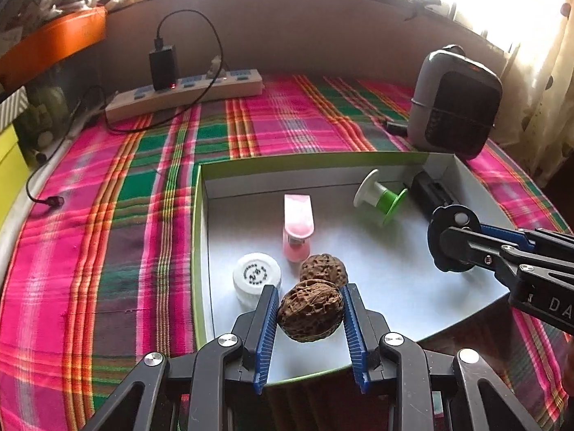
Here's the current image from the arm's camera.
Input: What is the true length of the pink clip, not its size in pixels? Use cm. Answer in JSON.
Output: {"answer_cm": 4.5}
